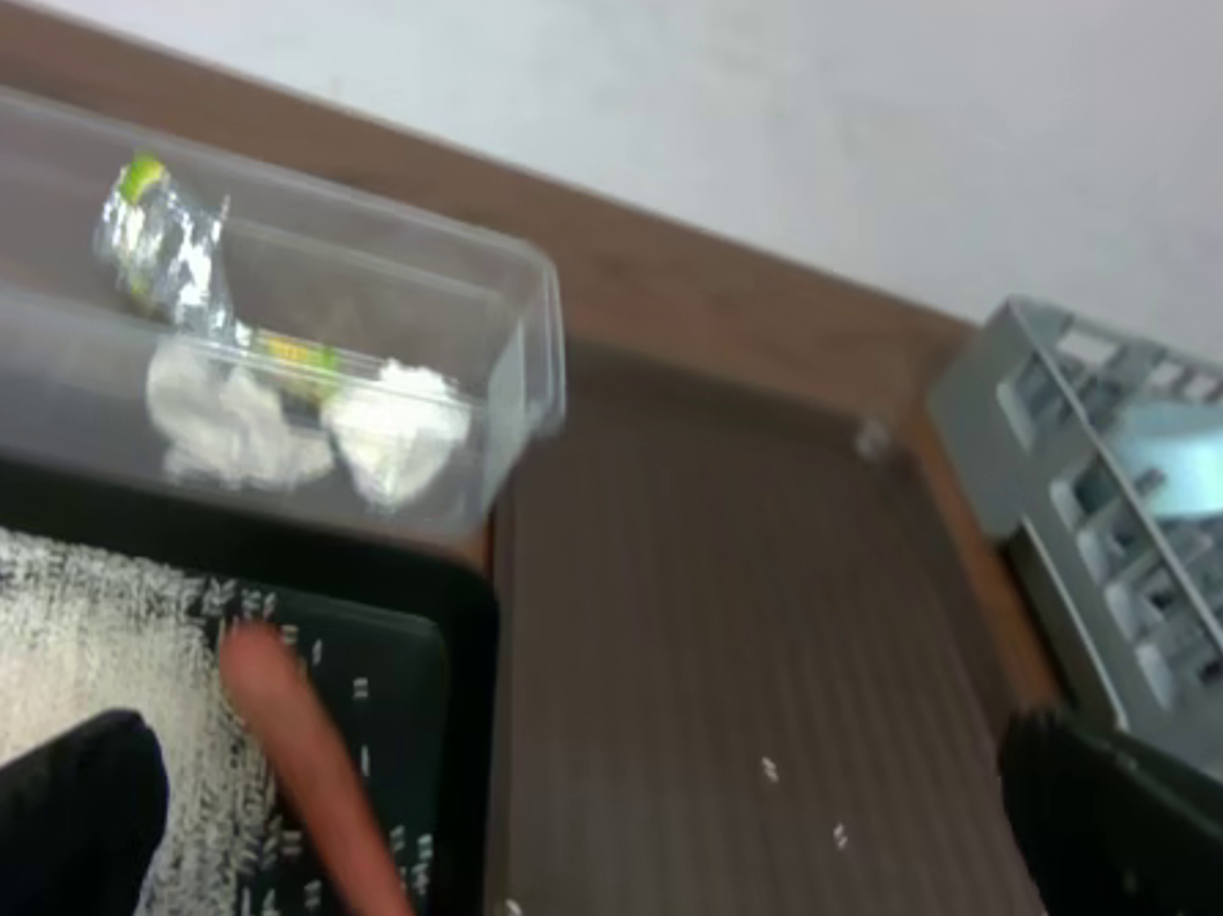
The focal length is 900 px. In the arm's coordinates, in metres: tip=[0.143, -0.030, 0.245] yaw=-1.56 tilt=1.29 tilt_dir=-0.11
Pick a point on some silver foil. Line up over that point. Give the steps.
Silver foil: pixel (160, 231)
Going straight down, the gripper lands: below the image
Gap right in the image ≈ -0.129 m
Gap up in the image ≈ 0.304 m
Image right, in the arm's axes = (cos(yaw), sin(yaw)) = (cos(-1.56), sin(-1.56)) = (0.011, -1.000)
Image up, in the arm's axes = (-sin(yaw), cos(yaw)) = (1.000, 0.011)
Move = gap right × image right + gap up × image up = -0.129 × (0.011, -1.000) + 0.304 × (1.000, 0.011) = (0.303, 0.132) m
Goal = tip + move = (0.143, -0.030) + (0.303, 0.132) = (0.446, 0.102) m
Distance to move = √(0.303² + 0.132²) = 0.331 m
Lined up before the move (within 0.02 m)? 0.331 ≥ 0.02, so no
